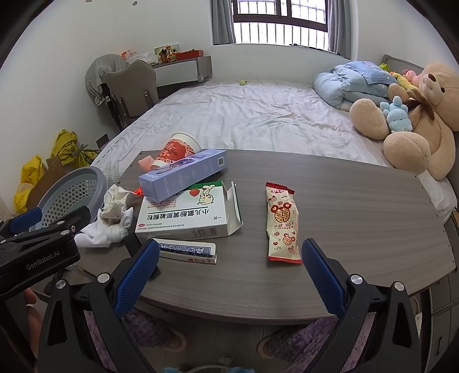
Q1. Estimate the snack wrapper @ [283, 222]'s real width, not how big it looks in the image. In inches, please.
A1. 1.7

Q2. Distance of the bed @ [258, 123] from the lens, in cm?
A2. 67.7

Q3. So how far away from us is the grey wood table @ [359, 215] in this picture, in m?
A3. 0.237

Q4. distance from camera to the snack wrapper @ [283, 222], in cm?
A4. 22.7

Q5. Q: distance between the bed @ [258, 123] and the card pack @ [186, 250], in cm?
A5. 61.7

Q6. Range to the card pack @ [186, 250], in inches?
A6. 8.1

